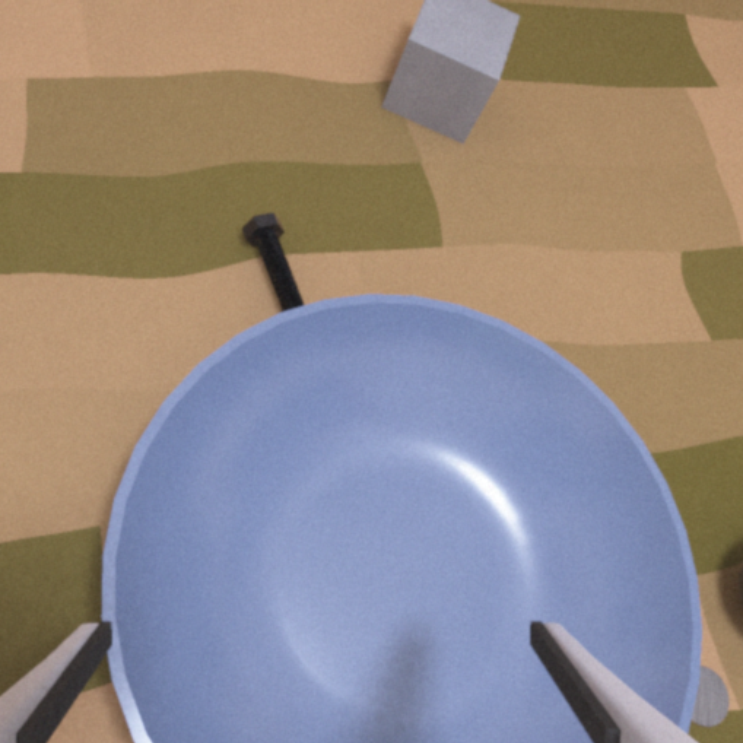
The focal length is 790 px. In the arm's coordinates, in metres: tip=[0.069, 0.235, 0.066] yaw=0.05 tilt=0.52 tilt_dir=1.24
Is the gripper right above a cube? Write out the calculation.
Cube: pixel (451, 64)
Where the gripper would land: (271, 657)
Gap right in the image ≈ 0.054 m
Gap up in the image ≈ 0.204 m
Image right, in the arm's axes = (cos(yaw), sin(yaw)) = (cos(0.05), sin(0.05)) = (0.999, 0.050)
Image up, in the arm's axes = (-sin(yaw), cos(yaw)) = (-0.050, 0.999)
Move = gap right × image right + gap up × image up = 0.054 × (0.999, 0.050) + 0.204 × (-0.050, 0.999) = (0.044, 0.206) m
New position = tip + move = (0.069, 0.235) + (0.044, 0.206) = (0.113, 0.441) m
Length of the move = √(0.044² + 0.206²) = 0.211 m
Lined up (within 0.02 m)? 0.211 ≥ 0.02, so no
